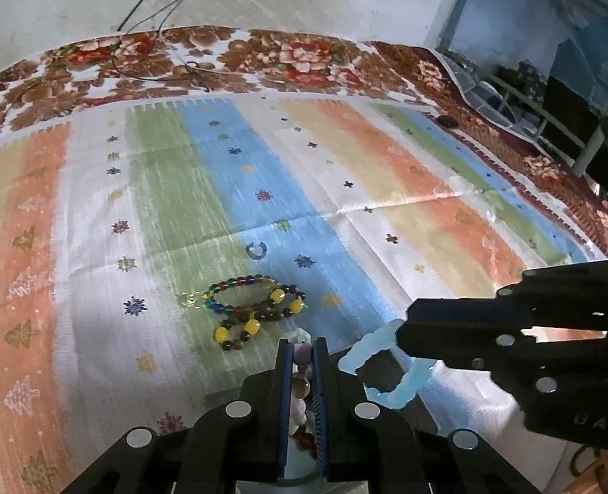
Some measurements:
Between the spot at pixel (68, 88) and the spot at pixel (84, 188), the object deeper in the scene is the spot at pixel (68, 88).
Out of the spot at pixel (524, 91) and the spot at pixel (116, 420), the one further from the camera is the spot at pixel (524, 91).
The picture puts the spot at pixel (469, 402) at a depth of 26.5 cm.
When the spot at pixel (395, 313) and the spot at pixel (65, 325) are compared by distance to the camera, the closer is the spot at pixel (65, 325).
